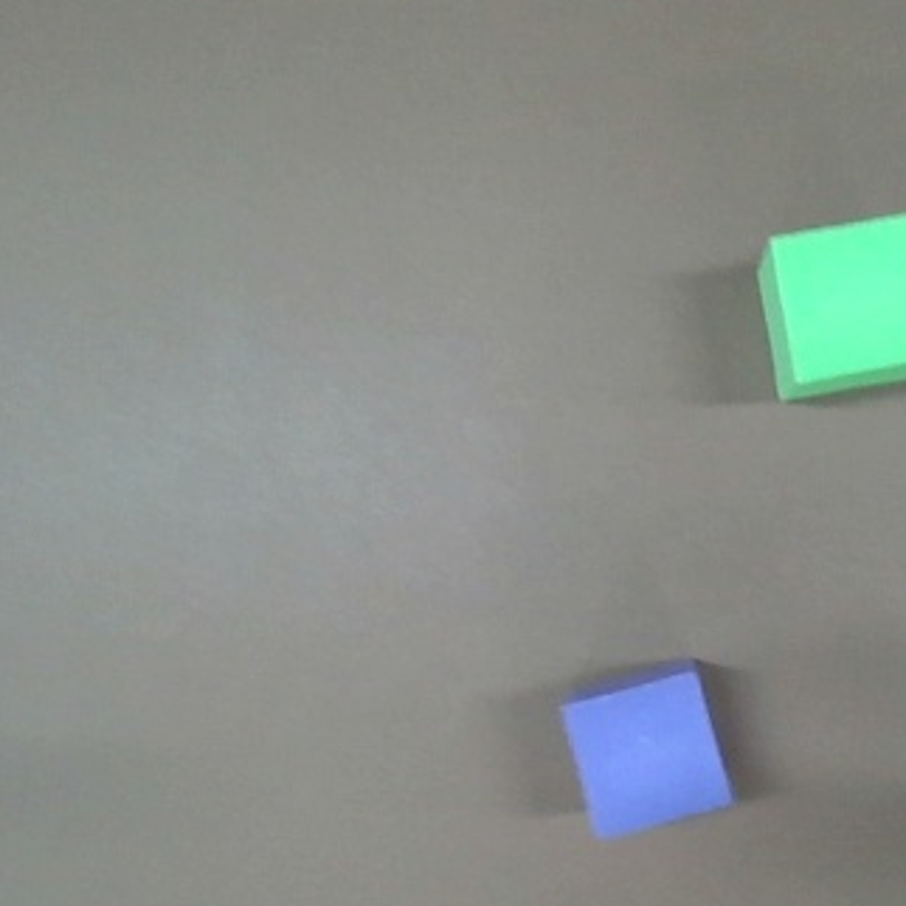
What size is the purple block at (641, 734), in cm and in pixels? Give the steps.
Physical size ≈ 6.5 cm
Edge pixels: (625, 675), (666, 822)
Apparent size = √((666 - 625)² + (822 - 675)²) = 153 px
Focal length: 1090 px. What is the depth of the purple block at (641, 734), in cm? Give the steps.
Depth = focal length · physical size / apparent size = 1090 · 6.5 / 153 = 46.3 cm
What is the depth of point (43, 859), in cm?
53.7
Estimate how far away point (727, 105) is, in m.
0.505
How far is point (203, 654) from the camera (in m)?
0.528
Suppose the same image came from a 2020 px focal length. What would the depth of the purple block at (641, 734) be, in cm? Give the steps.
Depth = focal length · physical size / apparent size = 2020 · 6.5 / 153 = 85.8 cm
